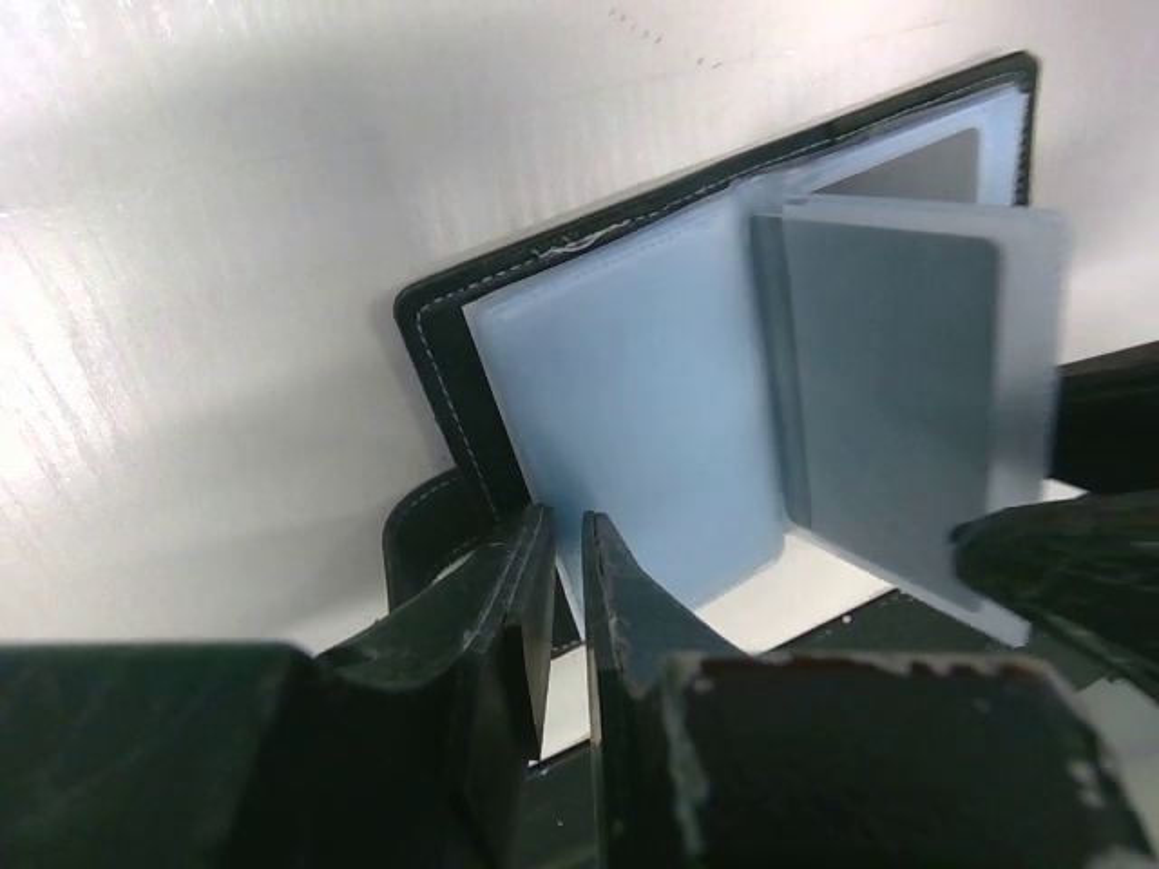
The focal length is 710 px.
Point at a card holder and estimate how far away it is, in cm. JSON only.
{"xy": [609, 370], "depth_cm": 14.6}
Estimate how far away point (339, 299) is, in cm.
12.6
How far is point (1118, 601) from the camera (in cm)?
9.6
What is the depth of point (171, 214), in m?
0.110
